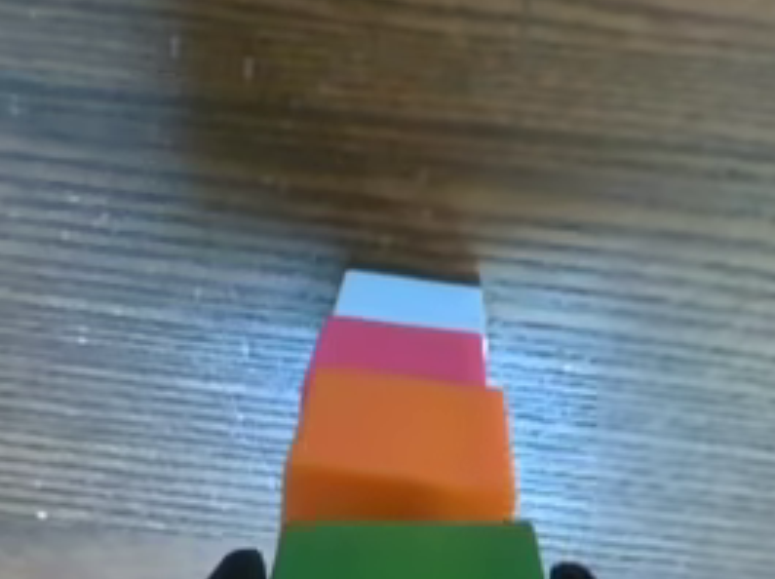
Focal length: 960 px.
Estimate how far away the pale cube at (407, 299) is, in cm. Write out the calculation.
Real size ≈ 2.5 cm
Opposite edges: (342, 292), (484, 308)
Apparent size = √((484 - 342)² + (308 - 292)²) = 143 px
Distance from the camera = focal length · real size / apparent size = 960 · 2.5 / 143 = 16.8 cm
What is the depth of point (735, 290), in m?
0.177
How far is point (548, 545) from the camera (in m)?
0.196
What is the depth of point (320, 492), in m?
0.108
